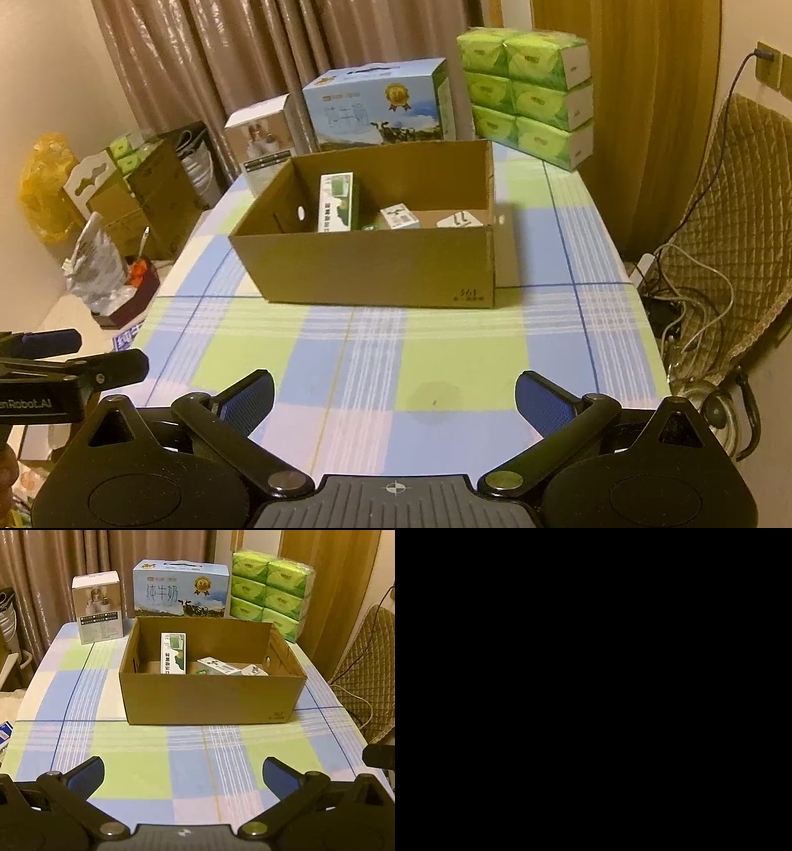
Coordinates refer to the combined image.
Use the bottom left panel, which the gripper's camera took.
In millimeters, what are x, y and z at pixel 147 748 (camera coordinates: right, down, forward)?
(-91, 105, 423)

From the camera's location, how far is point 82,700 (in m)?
0.494

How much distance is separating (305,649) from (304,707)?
557 millimetres

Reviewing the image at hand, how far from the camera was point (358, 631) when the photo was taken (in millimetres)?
868

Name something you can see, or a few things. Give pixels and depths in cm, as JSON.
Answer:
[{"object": "blue milk carton", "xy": [180, 588], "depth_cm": 63.7}]

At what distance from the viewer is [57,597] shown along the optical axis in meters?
1.371

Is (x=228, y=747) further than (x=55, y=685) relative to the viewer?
No

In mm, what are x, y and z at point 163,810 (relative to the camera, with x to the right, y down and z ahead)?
(-51, 183, 336)

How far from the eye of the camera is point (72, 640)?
26.17 inches

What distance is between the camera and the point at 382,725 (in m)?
0.734

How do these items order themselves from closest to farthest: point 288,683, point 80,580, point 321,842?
point 321,842, point 288,683, point 80,580

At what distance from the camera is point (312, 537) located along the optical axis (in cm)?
66.0

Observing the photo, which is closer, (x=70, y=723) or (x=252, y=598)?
(x=70, y=723)

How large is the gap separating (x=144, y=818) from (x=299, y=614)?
0.680m

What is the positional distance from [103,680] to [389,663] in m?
0.986

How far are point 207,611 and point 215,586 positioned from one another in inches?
3.20

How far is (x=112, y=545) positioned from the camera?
1.227 m

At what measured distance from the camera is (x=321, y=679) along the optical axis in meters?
0.622
